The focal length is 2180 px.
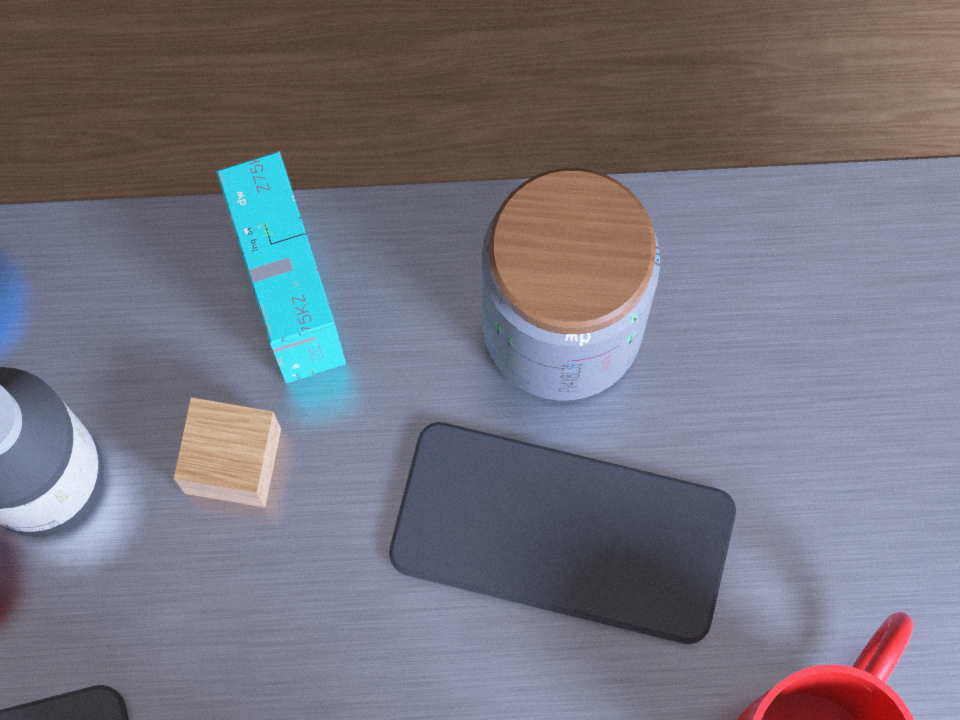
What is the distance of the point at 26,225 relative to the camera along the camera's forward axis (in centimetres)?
101.9

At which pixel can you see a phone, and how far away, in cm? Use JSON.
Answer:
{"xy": [563, 532], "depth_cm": 97.5}

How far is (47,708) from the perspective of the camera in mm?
957

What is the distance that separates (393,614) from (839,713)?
0.661 ft

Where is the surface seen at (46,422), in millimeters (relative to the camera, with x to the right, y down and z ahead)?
(-178, 26, 899)

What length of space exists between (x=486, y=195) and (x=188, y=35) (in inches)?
29.82

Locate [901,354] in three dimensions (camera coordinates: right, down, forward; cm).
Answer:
(19.3, -0.3, 100.2)

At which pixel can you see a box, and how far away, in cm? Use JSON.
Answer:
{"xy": [281, 267], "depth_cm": 93.6}

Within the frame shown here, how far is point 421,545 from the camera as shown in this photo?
0.97 meters

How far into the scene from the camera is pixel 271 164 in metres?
0.95

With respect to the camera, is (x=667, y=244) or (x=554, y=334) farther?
(x=667, y=244)

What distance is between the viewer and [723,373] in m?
1.00

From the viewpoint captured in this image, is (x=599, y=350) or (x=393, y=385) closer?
(x=599, y=350)

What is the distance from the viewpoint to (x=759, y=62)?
171.2 cm

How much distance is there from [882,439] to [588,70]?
30.36 inches

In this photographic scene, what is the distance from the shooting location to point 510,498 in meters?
0.98

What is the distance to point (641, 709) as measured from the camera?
964mm

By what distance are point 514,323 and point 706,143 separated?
0.83 metres

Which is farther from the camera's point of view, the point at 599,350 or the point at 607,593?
the point at 607,593
